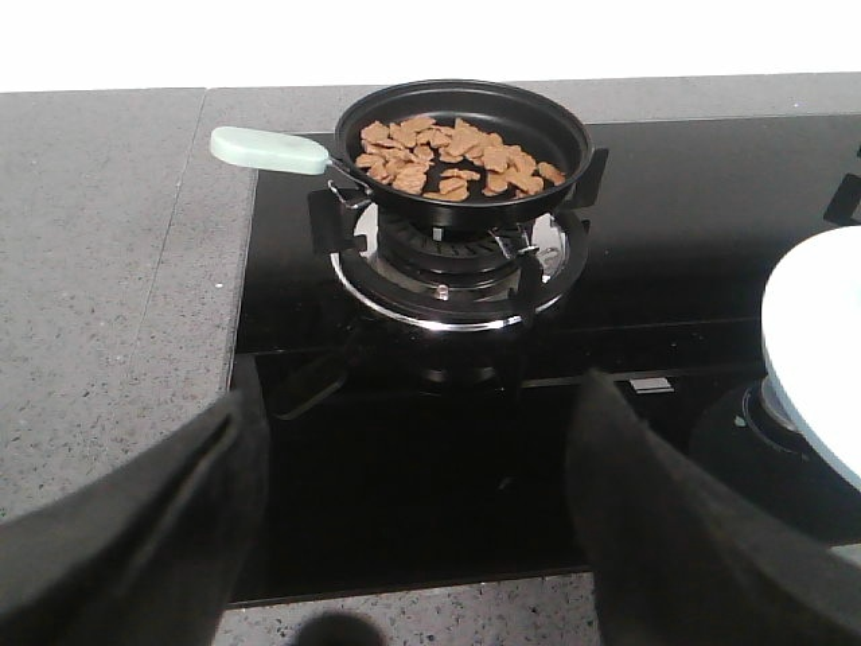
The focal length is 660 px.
What would a ruler say the pale-green handle is, lengthwise? A rough figure will do. Use a full sentence.
Answer:
The longest side of the pale-green handle is approximately 6 centimeters.
Now find how far the black frying pan located at (530,121) is from the pale-green handle located at (240,147). A rough figure will do. Use a full sentence.
Answer:
Between the pale-green handle located at (240,147) and the black frying pan located at (530,121), the distance is 21 centimeters.
At what distance from the camera does the pale-green handle appear? A rough figure will do. Use a full sentence.
Answer:
The estimated depth of the pale-green handle from the camera is 34 centimeters.
